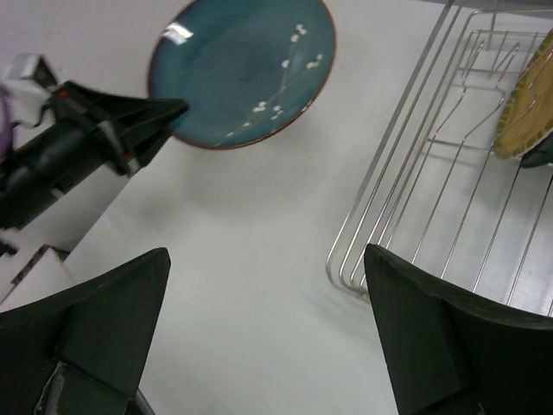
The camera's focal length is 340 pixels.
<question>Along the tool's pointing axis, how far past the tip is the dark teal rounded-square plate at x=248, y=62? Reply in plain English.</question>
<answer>In the pointing direction, the distance still to close between the jaws and the dark teal rounded-square plate at x=248, y=62 is 26.5 centimetres.</answer>
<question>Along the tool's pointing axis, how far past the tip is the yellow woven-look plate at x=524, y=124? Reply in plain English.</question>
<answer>In the pointing direction, the distance still to close between the jaws and the yellow woven-look plate at x=524, y=124 is 17.4 centimetres.</answer>
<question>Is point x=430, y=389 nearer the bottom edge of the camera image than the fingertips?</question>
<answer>Yes.</answer>
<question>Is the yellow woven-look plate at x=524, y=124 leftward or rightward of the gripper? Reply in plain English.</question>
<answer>The yellow woven-look plate at x=524, y=124 lies to the gripper's right.</answer>
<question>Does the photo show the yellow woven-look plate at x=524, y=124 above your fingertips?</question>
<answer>Yes.</answer>
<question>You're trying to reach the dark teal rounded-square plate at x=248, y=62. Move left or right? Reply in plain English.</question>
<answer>From the hand's current position, the dark teal rounded-square plate at x=248, y=62 is to the left.</answer>
